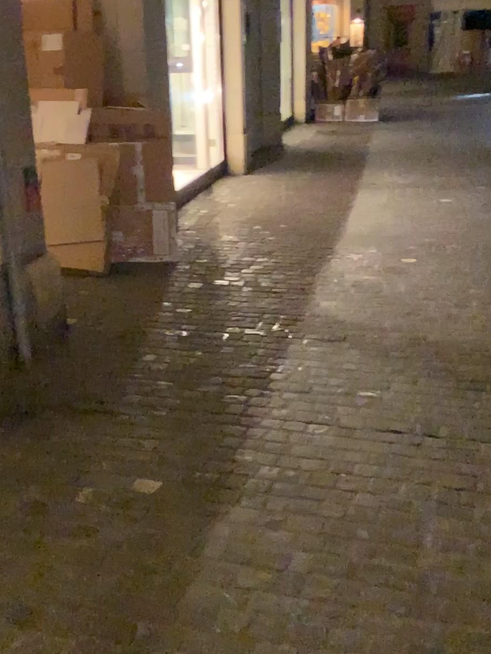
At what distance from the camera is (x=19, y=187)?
402 centimetres

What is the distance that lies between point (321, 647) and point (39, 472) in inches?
50.7

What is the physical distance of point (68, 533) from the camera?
2.59m

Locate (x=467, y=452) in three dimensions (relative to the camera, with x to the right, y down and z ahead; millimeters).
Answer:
(801, 452, 3076)

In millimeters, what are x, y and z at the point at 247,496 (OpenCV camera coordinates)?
(7, 555, 2789)

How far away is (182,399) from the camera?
3563mm

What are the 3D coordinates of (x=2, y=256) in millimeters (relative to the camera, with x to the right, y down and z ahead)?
(-1059, -305, 3811)

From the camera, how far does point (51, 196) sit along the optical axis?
14.6ft

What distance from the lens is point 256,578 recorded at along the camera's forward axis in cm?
236

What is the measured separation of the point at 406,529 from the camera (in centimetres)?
259

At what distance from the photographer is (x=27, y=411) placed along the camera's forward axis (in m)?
3.45

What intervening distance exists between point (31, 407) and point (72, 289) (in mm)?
1443

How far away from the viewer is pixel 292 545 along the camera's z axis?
2514 millimetres

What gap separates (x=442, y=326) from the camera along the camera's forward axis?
4476 millimetres

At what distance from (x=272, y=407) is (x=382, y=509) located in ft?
2.86
